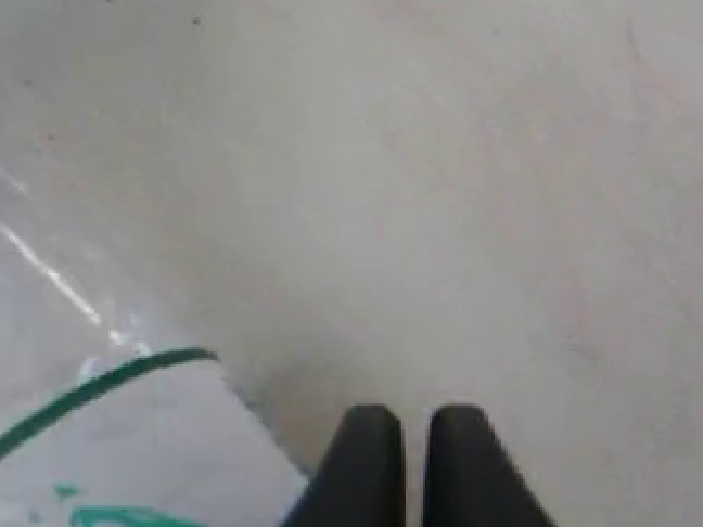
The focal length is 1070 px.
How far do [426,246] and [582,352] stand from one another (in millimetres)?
27

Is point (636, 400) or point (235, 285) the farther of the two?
point (235, 285)

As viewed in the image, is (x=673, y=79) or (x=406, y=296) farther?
(x=406, y=296)

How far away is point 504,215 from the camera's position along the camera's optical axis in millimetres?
147

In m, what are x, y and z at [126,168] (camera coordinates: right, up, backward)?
(-0.037, 0.016, -0.177)

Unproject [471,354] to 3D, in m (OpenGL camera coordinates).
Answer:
(0.017, -0.013, -0.152)

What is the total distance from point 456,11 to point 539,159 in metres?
0.024

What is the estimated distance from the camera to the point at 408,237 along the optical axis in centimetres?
15.5

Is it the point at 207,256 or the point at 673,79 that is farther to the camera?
the point at 207,256

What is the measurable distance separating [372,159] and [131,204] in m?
0.045

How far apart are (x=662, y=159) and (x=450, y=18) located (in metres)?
0.035

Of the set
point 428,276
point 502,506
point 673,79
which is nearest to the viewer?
point 502,506

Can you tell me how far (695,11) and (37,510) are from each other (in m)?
0.099

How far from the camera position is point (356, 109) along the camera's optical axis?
15.6 centimetres

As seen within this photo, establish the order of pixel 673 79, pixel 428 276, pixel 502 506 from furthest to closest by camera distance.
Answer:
pixel 428 276 > pixel 673 79 > pixel 502 506

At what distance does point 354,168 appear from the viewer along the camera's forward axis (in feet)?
0.516

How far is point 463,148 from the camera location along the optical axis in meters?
0.149

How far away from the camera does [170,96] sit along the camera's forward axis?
0.561ft

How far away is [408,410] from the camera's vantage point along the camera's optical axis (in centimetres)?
15.8

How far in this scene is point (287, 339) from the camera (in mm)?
167

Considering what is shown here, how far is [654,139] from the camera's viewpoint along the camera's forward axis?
136 millimetres

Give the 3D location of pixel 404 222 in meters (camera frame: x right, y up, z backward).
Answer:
(0.008, 0.006, -0.155)
